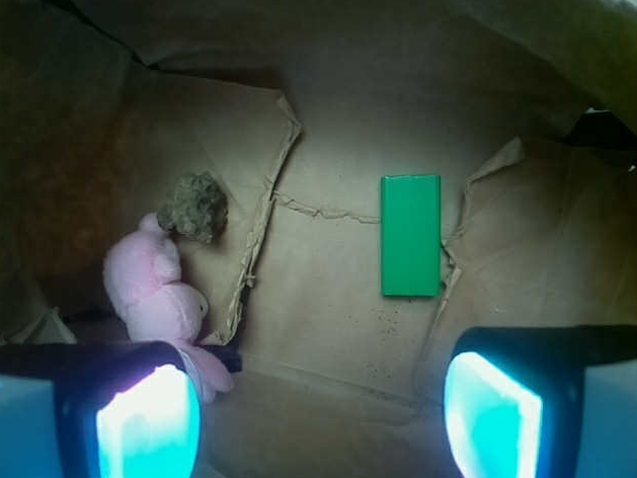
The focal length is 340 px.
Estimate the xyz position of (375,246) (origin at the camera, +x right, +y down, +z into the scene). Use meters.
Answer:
(0.030, 0.004, 0.176)

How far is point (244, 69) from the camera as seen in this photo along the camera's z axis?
180 mm

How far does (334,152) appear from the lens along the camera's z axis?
0.597 ft

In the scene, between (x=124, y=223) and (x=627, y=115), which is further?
(x=124, y=223)

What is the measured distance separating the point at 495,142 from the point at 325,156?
90 mm

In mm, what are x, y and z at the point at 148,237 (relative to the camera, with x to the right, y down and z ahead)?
(-82, -1, 156)

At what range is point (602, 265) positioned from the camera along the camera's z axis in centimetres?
16.5

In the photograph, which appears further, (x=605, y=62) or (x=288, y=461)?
(x=288, y=461)

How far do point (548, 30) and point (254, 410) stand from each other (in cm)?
20.6

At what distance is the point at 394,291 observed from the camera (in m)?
0.167

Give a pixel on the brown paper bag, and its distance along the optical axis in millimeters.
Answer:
(330, 301), 175 millimeters

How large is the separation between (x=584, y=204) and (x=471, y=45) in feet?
0.332

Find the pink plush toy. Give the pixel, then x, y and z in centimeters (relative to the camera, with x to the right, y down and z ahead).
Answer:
[158,291], at (-7.2, 2.3, 14.6)

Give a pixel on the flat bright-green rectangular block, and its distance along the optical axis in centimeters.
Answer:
(410,236), 16.8 centimeters

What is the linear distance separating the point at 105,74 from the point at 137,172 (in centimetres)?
5.4

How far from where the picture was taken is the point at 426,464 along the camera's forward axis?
0.163m

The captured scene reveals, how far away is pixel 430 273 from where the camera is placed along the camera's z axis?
0.166 m

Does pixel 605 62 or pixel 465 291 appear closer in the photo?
pixel 605 62

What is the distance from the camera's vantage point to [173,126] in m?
0.186

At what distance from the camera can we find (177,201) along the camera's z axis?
0.160 meters

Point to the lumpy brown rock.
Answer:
(194,207)
